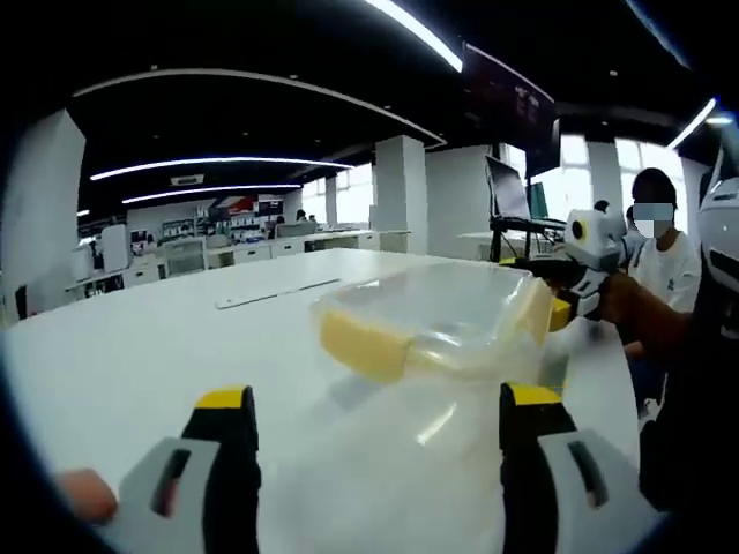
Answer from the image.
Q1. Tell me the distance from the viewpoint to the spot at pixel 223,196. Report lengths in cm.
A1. Estimated at 535.7 centimeters.

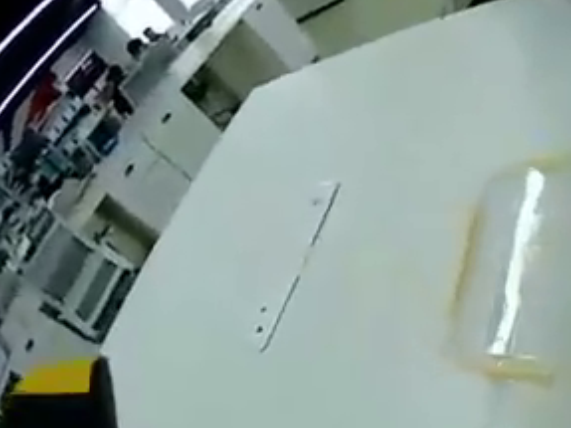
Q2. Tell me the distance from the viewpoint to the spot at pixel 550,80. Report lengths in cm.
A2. Estimated at 47.7 centimeters.

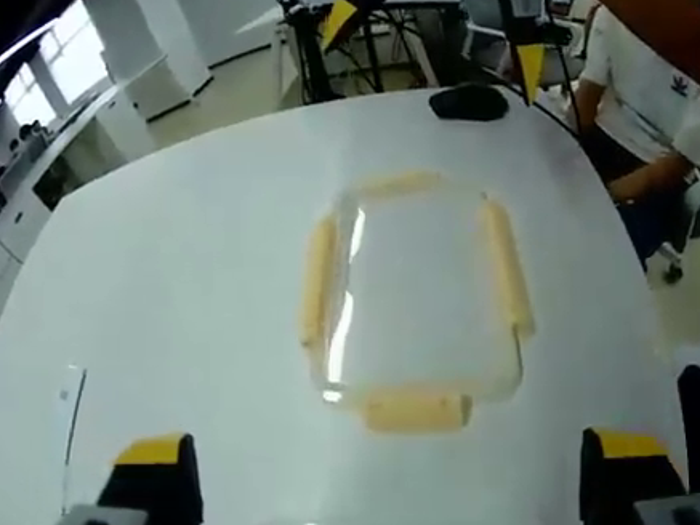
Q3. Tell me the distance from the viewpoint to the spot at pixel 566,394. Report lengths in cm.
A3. Estimated at 17.2 centimeters.

